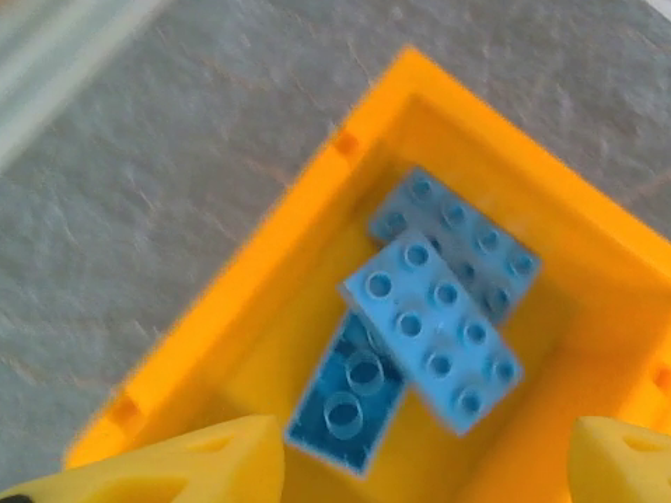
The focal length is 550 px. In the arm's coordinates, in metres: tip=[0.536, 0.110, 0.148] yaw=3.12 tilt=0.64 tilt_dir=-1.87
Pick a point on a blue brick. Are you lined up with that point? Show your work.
Blue brick: pixel (419, 314)
Spot straight below the gripper: (370, 384)
Error right in the picture ≈ 0.014 m
Error up in the picture ≈ 0.023 m
Picture right, in the arm's axes = (cos(yaw), sin(yaw)) = (cos(3.12), sin(3.12)) = (-1.000, 0.022)
Picture up, in the arm's axes = (-sin(yaw), cos(yaw)) = (-0.022, -1.000)
Move = error right * picture right + error up * picture up = 0.014 * (-1.000, 0.022) + 0.023 * (-0.022, -1.000) = (-0.015, -0.023) m
New position = tip + move = (0.536, 0.110) + (-0.015, -0.023) = (0.521, 0.087) m
Length of the move = sqrt((-0.015)^2 + (-0.023)^2) = 0.027 m
Lined up (within 0.02 m)? 0.027 >= 0.02, so no
